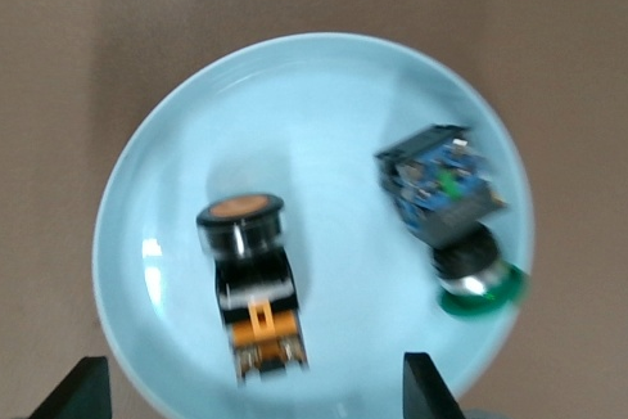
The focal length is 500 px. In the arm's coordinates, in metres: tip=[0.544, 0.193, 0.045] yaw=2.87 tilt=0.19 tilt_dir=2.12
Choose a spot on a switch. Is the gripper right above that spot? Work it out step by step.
Switch: pixel (249, 285)
Spot straight below the gripper: (253, 326)
Offset right in the picture ~ 0.000 m
Offset up in the picture ~ 0.016 m
Picture right, in the arm's axes = (cos(yaw), sin(yaw)) = (cos(2.87), sin(2.87)) = (-0.963, 0.268)
Picture up, in the arm's axes = (-sin(yaw), cos(yaw)) = (-0.268, -0.963)
Move = offset right * picture right + offset up * picture up = 0.000 * (-0.963, 0.268) + 0.016 * (-0.268, -0.963) = (-0.004, -0.015) m
Goal = tip + move = (0.544, 0.193) + (-0.004, -0.015) = (0.540, 0.178) m
Distance to move = sqrt((-0.004)**2 + (-0.015)**2) = 0.016 m
Lined up (within 0.02 m)? 0.016 < 0.02, so yes
